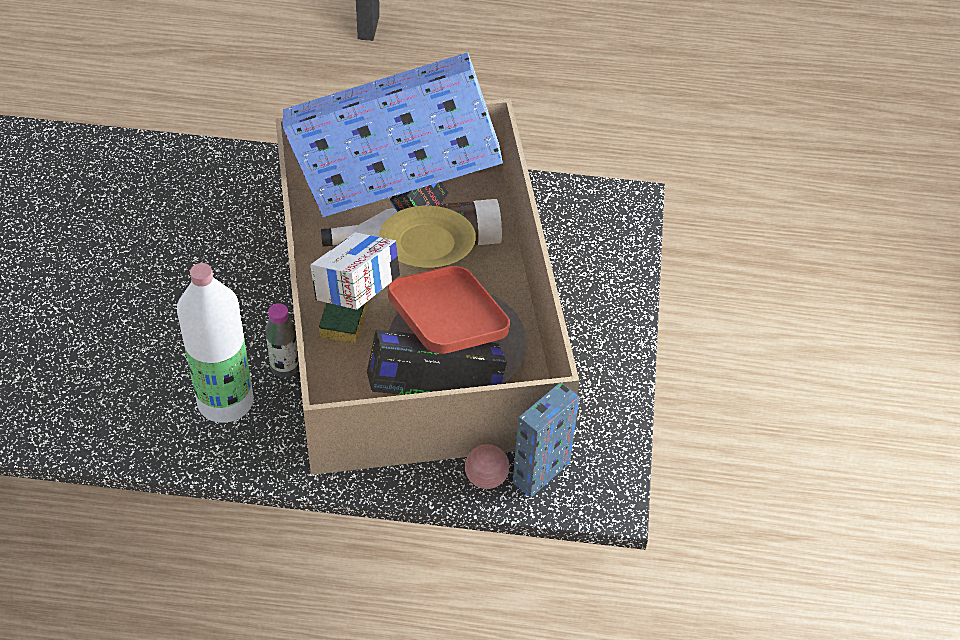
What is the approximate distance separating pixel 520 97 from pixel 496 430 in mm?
1706

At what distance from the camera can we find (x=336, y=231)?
7.874 feet

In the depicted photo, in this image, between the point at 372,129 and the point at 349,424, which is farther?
the point at 372,129

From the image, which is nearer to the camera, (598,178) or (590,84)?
(598,178)

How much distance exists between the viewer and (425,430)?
2.121 meters

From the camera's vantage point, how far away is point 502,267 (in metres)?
2.431

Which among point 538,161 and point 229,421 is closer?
point 229,421

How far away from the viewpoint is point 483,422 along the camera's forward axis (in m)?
2.128

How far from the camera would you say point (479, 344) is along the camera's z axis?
2178 millimetres

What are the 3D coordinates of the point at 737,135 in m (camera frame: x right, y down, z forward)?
(0.651, -0.467, 3.623)

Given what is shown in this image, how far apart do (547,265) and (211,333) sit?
52.7 centimetres

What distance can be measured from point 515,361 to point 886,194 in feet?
5.198

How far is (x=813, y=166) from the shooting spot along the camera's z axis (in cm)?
356.2

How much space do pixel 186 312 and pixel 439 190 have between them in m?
0.536

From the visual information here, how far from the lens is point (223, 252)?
243.7 cm

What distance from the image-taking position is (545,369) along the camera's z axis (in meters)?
2.299

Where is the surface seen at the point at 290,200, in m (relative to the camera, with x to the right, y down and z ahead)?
(-0.332, -0.210, 2.512)
